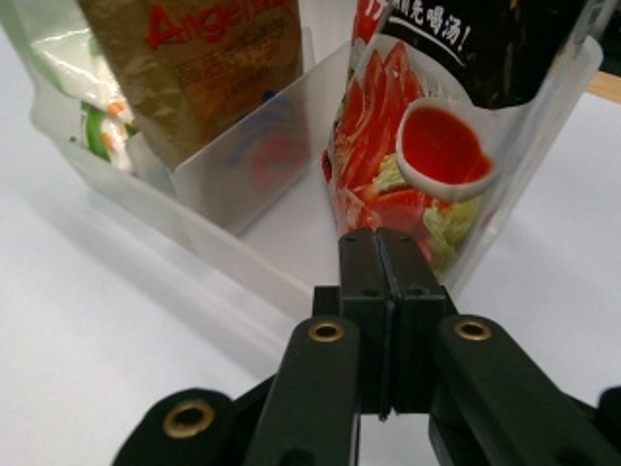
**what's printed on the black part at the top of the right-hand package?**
White Chinese characters with a curved white line under them

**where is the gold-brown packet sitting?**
It's in the translucent plastic bin, to the left of the red and black food package.

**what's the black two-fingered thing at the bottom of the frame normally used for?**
It's a gripper, used for grasping and picking up objects.

**Depth estimate for the spot at column 414, row 146, please. Answer in mm. Number only.**
143

